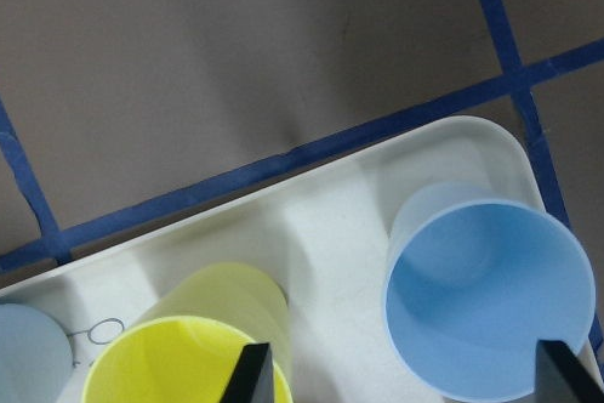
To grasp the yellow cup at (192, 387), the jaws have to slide left.
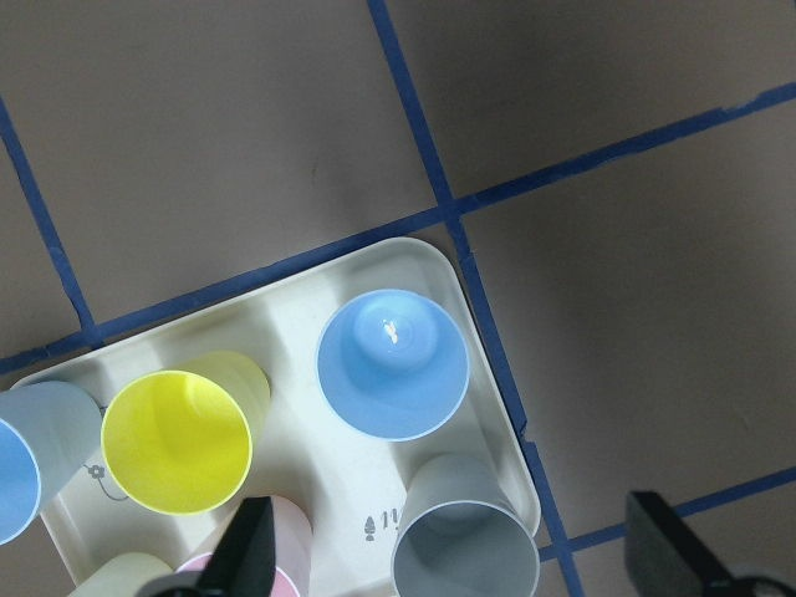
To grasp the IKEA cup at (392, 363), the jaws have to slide left.
